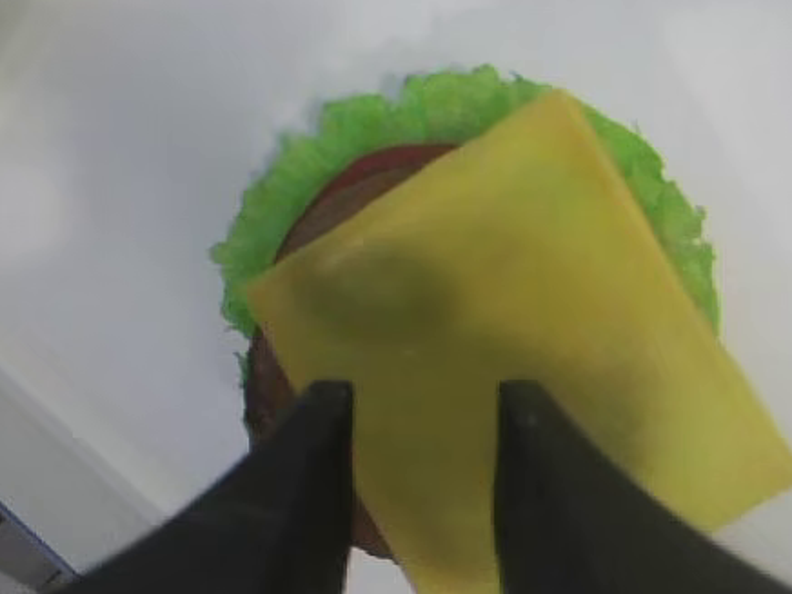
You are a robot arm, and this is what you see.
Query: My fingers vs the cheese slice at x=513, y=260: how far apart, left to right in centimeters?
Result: 1.8 right
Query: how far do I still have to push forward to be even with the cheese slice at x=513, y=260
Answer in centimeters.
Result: 6.1
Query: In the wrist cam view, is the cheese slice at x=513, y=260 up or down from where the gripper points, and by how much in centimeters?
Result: 1.2 up
